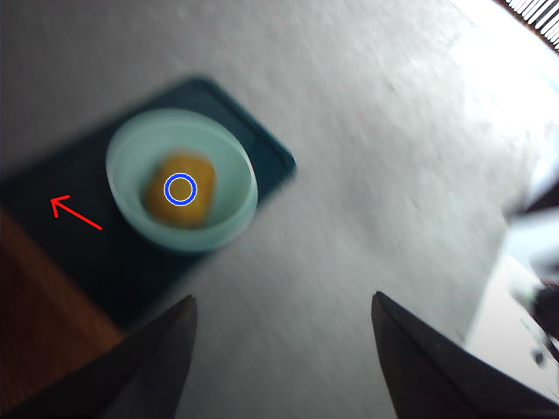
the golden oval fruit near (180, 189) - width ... 5.9 cm
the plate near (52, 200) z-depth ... 33.9 cm
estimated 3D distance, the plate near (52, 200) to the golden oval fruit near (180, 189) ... 10.7 cm
